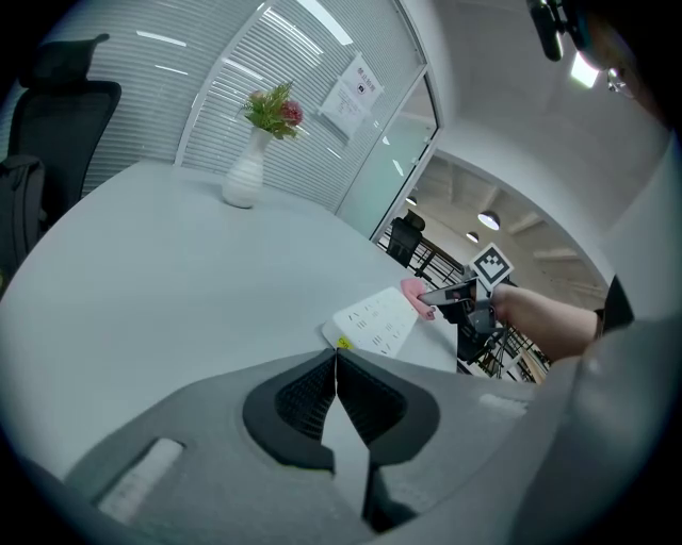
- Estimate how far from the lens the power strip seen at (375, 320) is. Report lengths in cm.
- 20.7 centimeters
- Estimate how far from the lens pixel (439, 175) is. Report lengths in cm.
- 314.1 centimeters
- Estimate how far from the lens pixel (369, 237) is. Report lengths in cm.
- 211.9 centimeters
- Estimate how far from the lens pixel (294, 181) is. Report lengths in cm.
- 89.1 centimeters
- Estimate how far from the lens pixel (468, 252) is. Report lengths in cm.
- 342.4 centimeters
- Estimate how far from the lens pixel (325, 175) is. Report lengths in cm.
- 102.5 centimeters
